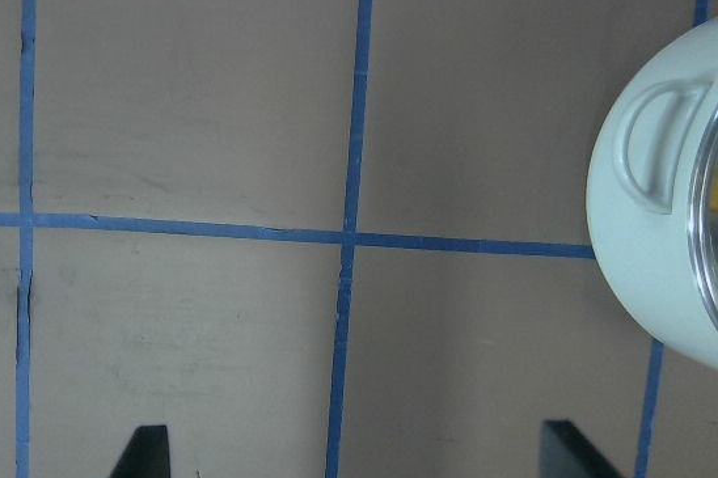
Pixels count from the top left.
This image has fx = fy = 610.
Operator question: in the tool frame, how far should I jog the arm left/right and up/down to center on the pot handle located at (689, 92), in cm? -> right: 20.2 / up: 10.9
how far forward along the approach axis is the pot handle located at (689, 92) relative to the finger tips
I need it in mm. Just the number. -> 186
